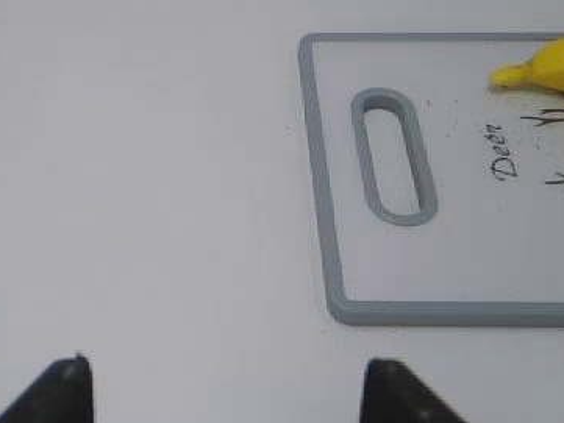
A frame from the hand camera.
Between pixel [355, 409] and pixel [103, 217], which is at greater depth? pixel [103, 217]
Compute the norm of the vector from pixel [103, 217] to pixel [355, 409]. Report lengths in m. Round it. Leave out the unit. 0.17
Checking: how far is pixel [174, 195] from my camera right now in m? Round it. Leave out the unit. 0.44
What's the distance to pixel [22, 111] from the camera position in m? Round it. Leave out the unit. 0.48
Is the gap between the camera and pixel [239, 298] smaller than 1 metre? yes
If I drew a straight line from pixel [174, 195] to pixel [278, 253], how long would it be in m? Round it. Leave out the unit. 0.07
